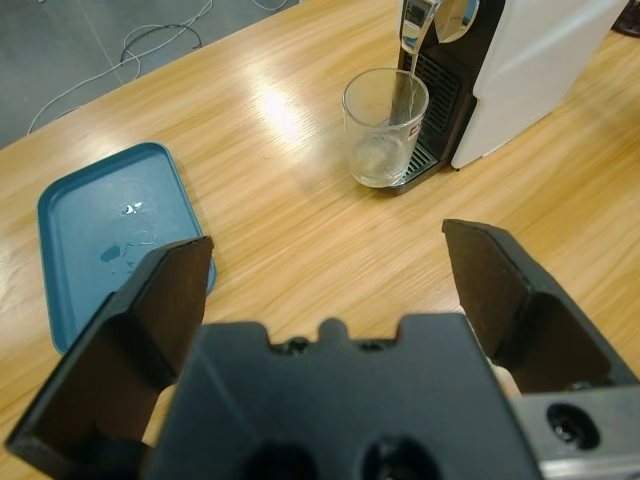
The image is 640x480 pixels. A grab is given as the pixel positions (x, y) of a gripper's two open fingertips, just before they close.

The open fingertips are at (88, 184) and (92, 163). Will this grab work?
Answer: Yes

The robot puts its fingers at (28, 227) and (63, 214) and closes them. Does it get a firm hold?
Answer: Yes

